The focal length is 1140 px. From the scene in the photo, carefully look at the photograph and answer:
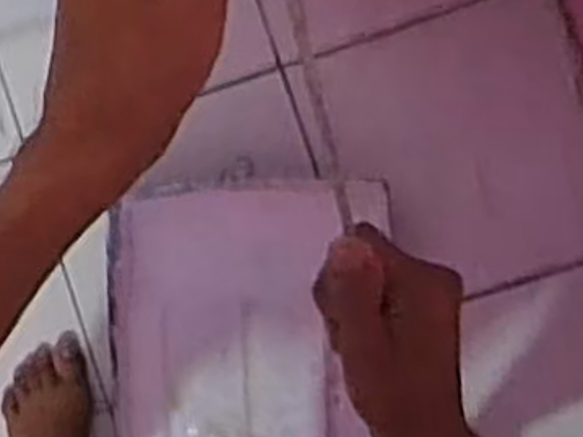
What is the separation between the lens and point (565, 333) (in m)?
1.254

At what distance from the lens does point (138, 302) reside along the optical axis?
121.6 centimetres

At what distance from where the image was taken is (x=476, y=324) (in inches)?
49.87

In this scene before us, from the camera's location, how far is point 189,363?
122.4 centimetres

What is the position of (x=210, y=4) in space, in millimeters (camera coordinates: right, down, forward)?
(-26, -69, 362)

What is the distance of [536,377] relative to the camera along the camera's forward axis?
126.2 centimetres

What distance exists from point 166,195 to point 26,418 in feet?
0.936

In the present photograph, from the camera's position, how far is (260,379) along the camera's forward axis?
48.15 inches

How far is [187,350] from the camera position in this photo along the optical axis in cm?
122.3

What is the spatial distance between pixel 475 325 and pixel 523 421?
11.0 centimetres

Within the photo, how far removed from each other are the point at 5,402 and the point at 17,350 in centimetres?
5.7

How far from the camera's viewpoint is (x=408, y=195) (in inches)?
49.35

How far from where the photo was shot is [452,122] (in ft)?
4.041

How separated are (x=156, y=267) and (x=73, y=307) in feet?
0.350

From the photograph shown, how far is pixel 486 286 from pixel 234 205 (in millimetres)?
279

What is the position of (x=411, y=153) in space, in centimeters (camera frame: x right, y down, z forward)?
(12.4, -7.0, 124.2)

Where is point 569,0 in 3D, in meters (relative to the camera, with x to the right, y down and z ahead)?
(0.273, -0.219, 1.179)
